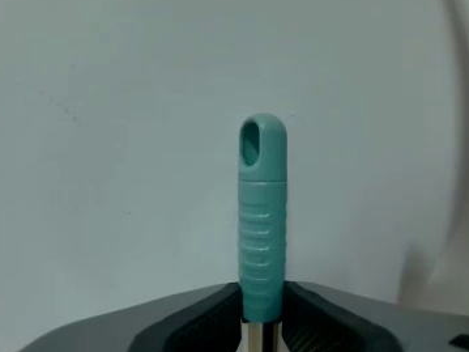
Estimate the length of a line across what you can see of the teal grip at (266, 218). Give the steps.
Physical size ≈ 2.1 cm
Opposite edges: (239, 218), (285, 218)
Apparent size = 285 − 239 = 46 px
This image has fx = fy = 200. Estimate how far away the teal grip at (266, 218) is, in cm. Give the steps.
Distance from the camera = focal length × physical size ÷ apparent size = 200 × 2.1 ÷ 46 = 9.1 cm
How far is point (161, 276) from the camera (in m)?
0.088
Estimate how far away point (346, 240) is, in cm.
13.3
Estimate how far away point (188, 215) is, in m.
0.086
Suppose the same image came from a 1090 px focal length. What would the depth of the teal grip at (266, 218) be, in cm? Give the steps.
Distance from the camera = focal length × physical size ÷ apparent size = 1090 × 2.1 ÷ 46 = 49.8 cm
